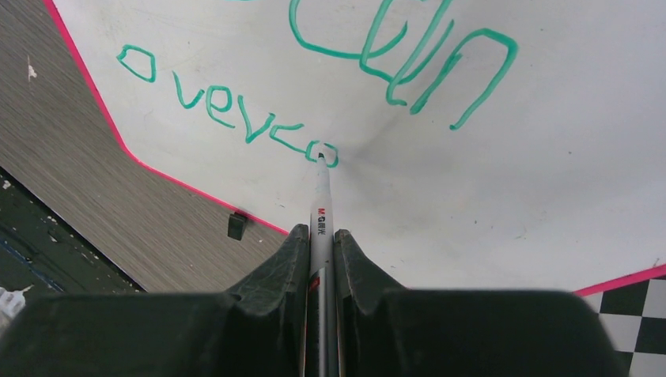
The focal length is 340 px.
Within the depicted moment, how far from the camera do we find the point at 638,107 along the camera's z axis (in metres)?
0.115

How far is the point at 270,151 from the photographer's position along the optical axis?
0.213 m

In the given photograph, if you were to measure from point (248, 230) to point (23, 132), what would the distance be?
9.54 inches

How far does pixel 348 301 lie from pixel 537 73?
104mm

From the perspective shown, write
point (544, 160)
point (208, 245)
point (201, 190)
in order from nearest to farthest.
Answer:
1. point (544, 160)
2. point (201, 190)
3. point (208, 245)

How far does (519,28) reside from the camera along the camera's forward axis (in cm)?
11.0

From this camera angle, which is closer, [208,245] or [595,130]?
[595,130]

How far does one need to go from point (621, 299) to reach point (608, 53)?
293 mm

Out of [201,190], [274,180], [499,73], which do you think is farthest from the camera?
[201,190]

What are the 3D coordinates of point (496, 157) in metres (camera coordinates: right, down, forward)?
(0.072, -0.014, 0.152)

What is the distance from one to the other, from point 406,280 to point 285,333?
0.236m

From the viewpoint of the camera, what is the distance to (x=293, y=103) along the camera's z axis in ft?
0.569

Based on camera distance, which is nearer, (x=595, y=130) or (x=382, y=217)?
(x=595, y=130)

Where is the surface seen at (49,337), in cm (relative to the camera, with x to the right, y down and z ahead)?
(-2.6, 1.4, 3.1)

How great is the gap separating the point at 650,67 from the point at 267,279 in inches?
5.11

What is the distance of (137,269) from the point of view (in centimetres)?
34.8

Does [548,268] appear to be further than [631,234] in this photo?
Yes

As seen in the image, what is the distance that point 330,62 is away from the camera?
14.7 cm

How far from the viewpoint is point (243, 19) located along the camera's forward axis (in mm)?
146

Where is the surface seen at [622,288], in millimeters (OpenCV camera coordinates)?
(253, 87, 298)

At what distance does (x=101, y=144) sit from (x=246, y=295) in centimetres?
33.3

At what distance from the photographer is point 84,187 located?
1.103 feet

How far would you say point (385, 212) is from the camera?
0.218 m
